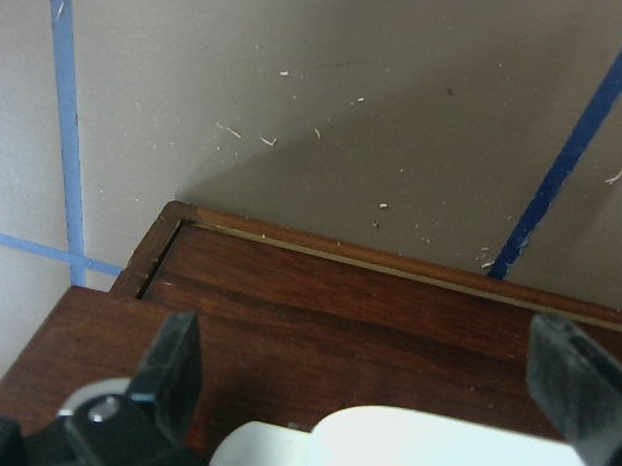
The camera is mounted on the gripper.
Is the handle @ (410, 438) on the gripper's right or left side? right
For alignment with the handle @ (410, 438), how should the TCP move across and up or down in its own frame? right 0.017 m, then down 0.052 m
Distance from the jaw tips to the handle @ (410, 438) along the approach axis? 0.016 m
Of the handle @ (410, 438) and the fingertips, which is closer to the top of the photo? the fingertips
